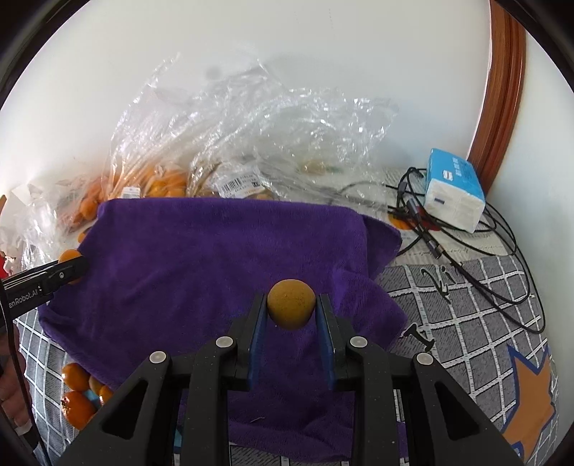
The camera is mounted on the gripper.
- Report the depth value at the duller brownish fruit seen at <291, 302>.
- 107 mm
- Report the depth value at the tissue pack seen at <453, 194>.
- 223 mm
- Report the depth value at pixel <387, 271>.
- 200 mm
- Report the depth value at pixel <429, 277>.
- 194 mm
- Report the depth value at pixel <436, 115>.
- 281 mm
